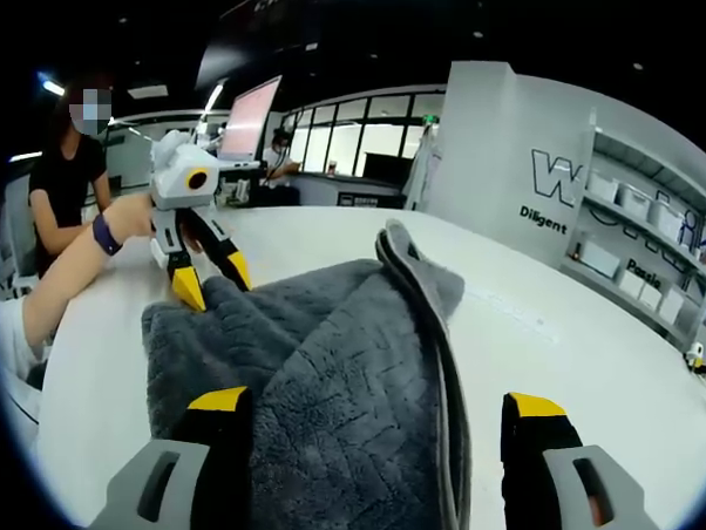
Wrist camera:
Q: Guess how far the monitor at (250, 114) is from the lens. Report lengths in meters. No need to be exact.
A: 0.57 m.
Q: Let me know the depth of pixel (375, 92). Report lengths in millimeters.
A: 3705 mm.
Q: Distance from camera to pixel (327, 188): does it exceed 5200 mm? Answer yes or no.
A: No.
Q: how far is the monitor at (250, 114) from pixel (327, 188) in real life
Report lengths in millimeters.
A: 1728 mm.
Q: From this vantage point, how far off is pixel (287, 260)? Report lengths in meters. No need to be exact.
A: 0.36 m.
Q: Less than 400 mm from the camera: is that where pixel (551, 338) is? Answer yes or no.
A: Yes.
